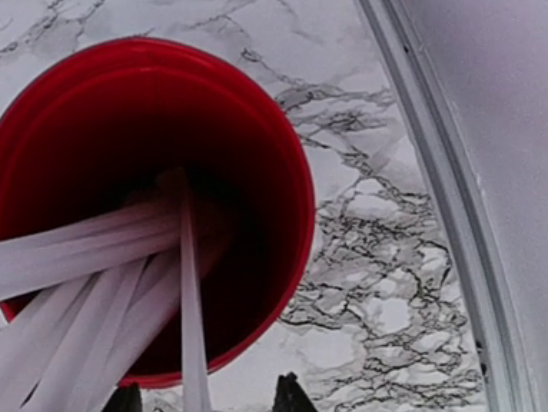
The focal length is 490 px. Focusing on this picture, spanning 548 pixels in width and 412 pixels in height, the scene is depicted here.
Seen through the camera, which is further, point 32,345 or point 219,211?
point 219,211

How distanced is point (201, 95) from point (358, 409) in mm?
203

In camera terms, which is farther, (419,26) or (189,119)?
(419,26)

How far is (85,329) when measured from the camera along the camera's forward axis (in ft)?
0.424

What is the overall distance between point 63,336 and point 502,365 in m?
0.319

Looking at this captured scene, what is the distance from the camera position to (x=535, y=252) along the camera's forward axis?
32.3 centimetres

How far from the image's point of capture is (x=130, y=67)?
6.27 inches

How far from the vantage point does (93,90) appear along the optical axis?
0.163 metres

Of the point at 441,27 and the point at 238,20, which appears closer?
the point at 238,20

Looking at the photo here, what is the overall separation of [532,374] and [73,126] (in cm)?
35.9

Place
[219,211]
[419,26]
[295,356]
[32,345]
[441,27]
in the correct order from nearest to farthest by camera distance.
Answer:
[32,345], [219,211], [295,356], [441,27], [419,26]

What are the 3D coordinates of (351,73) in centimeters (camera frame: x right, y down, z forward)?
(5.5, -9.1, 33.3)

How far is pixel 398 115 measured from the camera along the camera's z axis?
0.329 meters

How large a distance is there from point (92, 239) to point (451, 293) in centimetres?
23.0

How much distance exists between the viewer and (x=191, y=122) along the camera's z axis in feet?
0.660

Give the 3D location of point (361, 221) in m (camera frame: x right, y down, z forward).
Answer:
(0.054, 0.010, 0.305)

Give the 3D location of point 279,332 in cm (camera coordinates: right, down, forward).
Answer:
(0.4, 7.3, 28.0)

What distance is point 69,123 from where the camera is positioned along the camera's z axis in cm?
16.8

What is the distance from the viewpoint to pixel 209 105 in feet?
0.597

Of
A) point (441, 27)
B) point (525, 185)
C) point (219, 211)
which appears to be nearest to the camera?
point (219, 211)

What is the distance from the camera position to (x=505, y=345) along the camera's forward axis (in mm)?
340

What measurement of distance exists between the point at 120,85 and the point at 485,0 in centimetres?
27.2
